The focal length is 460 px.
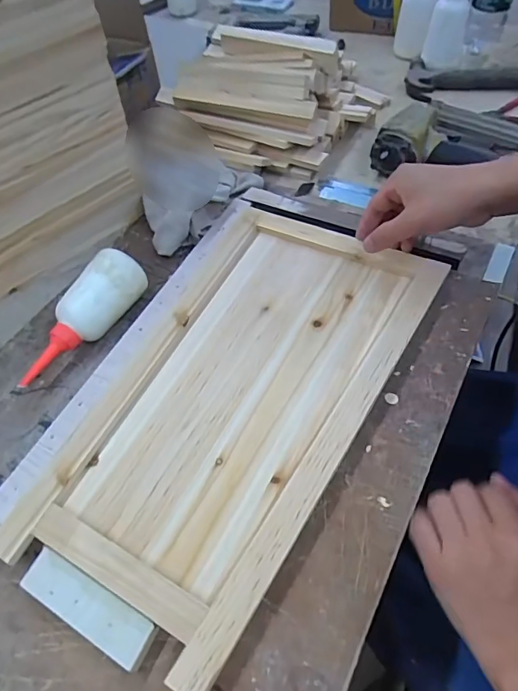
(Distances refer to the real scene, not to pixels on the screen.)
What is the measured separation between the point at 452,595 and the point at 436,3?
2.746ft

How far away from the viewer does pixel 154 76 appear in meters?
0.750

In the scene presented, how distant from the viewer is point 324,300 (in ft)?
1.615

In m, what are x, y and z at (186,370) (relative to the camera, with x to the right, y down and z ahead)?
(-0.072, 0.026, 0.449)

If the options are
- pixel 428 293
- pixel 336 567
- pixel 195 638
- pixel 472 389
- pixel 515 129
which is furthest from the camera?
pixel 515 129

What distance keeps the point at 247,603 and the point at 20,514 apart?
19.9 centimetres

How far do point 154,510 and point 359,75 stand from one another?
76.0 centimetres

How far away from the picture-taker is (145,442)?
410 mm

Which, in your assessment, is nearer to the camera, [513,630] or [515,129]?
[513,630]

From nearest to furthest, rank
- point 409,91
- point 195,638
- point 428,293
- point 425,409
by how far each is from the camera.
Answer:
point 195,638, point 425,409, point 428,293, point 409,91

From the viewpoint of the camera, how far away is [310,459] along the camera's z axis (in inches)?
14.85

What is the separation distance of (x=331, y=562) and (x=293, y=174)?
50.3cm

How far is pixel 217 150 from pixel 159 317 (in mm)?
303

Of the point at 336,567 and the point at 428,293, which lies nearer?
the point at 336,567

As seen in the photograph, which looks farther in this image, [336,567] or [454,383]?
[454,383]

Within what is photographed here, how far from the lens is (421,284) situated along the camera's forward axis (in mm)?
481

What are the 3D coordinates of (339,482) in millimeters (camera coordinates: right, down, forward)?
(68, 116, 384)

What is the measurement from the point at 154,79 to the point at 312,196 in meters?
0.359

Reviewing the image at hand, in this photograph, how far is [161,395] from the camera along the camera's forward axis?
0.437 meters

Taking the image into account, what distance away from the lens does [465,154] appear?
23.69 inches

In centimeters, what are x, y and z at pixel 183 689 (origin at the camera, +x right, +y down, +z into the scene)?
(-4.9, 22.5, 29.2)

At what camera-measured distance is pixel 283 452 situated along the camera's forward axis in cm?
39.3

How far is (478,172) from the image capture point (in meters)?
0.407
